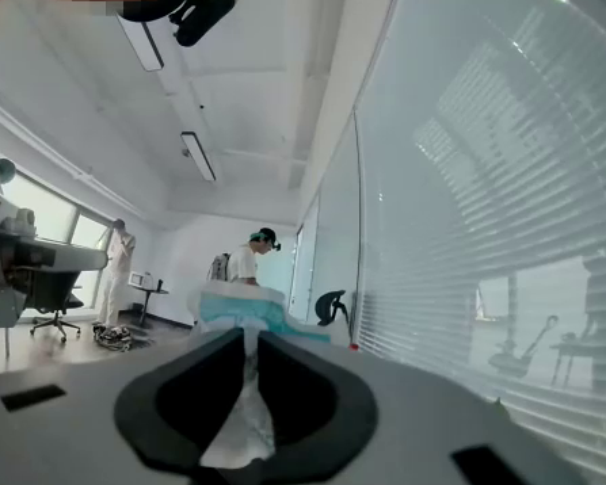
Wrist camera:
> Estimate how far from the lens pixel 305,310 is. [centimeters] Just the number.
215.1
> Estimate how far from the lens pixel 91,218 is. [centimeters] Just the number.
228.7
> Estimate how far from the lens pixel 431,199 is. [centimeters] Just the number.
58.8
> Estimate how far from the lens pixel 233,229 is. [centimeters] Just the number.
426.8
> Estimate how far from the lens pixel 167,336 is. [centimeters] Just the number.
287.2
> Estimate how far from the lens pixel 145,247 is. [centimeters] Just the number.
364.3
